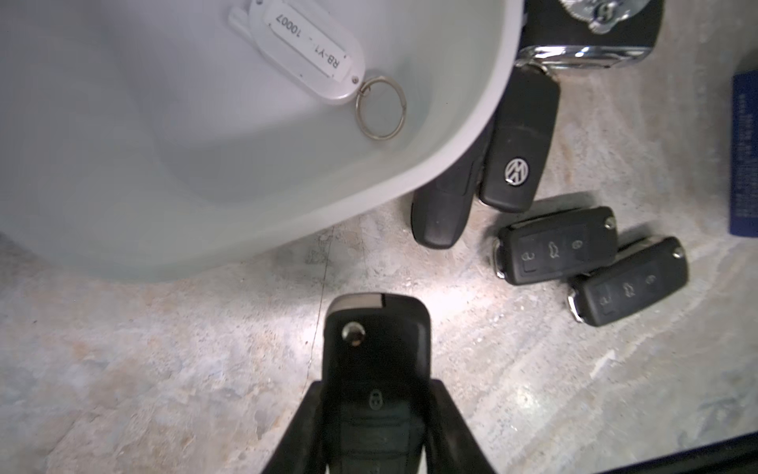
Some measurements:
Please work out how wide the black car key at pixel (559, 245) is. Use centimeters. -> 3.3 centimeters
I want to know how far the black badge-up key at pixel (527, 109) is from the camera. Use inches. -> 5.2 inches
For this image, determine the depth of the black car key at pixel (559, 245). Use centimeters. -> 14.4 centimeters
